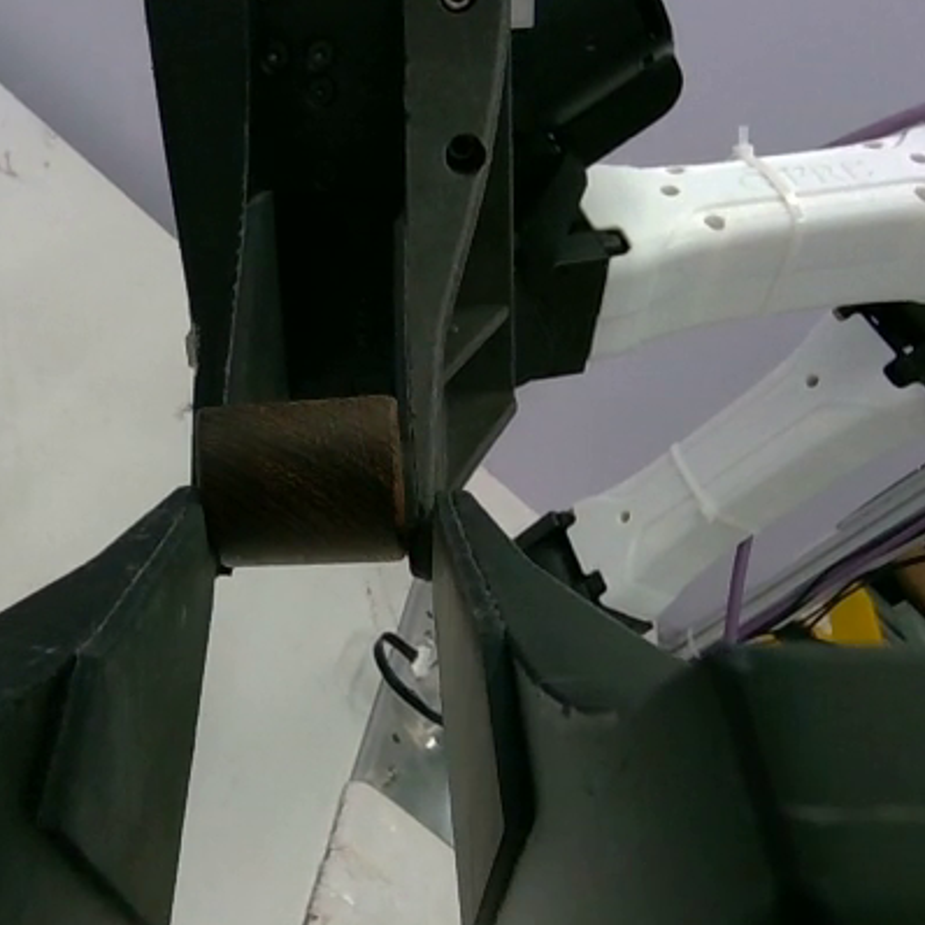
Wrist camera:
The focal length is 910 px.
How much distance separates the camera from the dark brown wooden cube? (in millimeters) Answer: Approx. 150 millimeters.
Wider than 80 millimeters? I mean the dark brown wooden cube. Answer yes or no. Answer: No.
